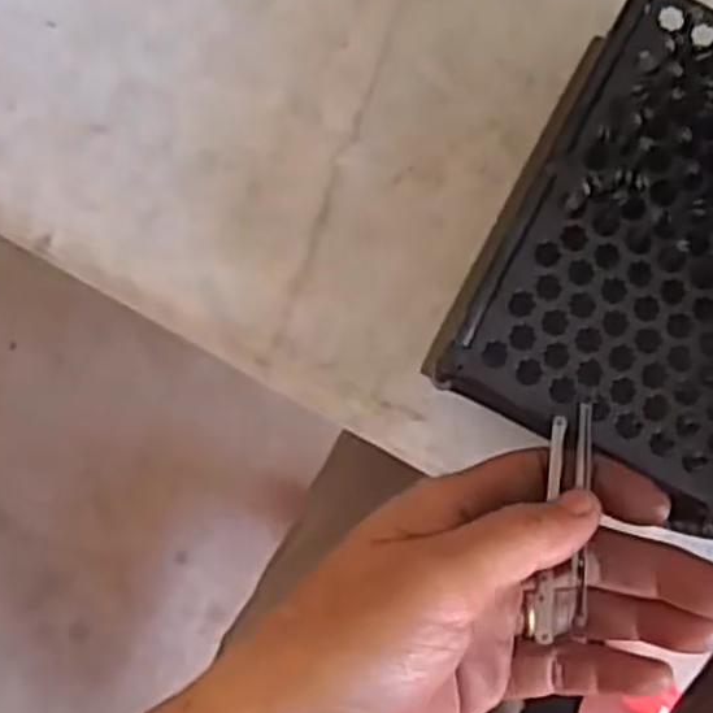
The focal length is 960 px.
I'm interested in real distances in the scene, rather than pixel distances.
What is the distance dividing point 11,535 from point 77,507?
0.07 meters

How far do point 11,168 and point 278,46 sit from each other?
0.11m

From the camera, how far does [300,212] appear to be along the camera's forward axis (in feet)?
1.19

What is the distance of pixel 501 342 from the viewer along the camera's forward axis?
293mm

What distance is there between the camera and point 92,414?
989 millimetres

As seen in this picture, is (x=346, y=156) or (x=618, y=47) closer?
(x=618, y=47)

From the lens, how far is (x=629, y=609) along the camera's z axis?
0.908ft

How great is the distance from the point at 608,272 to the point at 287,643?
5.81 inches

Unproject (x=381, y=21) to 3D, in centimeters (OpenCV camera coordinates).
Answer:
(1.1, -12.4, 36.6)

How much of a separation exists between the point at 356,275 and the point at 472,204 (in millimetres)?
52

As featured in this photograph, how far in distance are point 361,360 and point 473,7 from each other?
14.1 centimetres

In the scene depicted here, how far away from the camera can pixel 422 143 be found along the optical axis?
365 mm

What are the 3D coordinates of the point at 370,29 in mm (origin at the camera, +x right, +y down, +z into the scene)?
(7, -121, 366)

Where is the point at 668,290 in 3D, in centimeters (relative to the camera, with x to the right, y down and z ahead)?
(9.8, -2.0, 29.3)

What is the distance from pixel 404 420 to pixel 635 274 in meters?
0.10

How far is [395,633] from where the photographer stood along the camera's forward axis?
233mm

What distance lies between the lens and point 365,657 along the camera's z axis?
23.2cm

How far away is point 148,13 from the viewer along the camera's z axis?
0.38 m

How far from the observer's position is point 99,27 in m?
0.38

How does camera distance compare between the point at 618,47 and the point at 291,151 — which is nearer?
the point at 618,47
